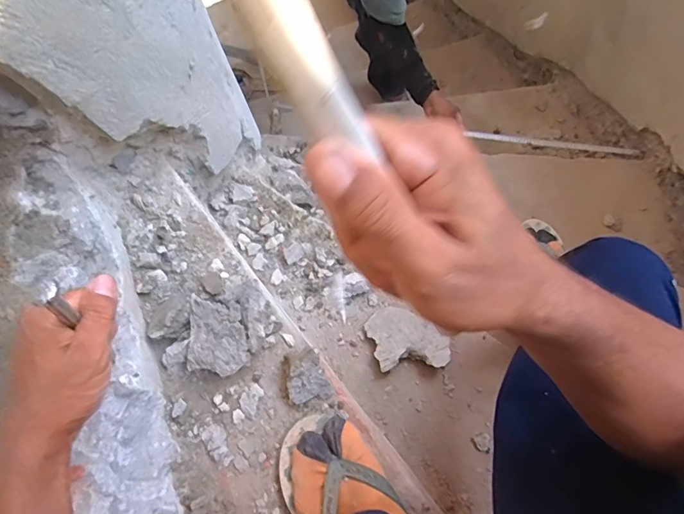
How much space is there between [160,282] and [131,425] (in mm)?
176

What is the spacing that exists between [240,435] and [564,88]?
140.2 cm

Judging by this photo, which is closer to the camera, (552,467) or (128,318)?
(552,467)

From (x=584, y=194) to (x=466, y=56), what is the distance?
82.2 centimetres

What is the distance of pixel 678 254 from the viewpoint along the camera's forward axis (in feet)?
3.570

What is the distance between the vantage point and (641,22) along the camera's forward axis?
1.010 m

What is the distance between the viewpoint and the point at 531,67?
1560mm

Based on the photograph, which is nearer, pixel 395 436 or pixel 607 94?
pixel 395 436

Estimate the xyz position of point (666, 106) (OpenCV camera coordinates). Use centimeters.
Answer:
(79.4, -36.8, 106.5)

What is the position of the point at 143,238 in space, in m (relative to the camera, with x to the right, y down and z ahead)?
(-0.266, -0.025, 0.583)

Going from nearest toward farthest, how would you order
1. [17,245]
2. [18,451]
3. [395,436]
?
[18,451]
[17,245]
[395,436]

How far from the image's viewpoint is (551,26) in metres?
1.303

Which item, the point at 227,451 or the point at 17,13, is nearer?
the point at 17,13

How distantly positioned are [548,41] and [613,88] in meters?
0.263

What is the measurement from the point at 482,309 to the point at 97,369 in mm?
286

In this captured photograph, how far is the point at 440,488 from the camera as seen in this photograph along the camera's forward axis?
682mm

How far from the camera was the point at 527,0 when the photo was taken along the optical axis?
1.350 m

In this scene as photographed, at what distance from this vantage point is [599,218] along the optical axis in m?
1.157

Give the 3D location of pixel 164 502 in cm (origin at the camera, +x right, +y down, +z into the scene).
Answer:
(-20.5, 28.4, 50.5)

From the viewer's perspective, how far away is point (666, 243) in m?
1.117

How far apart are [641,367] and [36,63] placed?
1.608ft

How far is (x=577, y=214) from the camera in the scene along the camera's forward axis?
3.885 feet

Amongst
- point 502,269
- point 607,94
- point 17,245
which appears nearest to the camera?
point 502,269
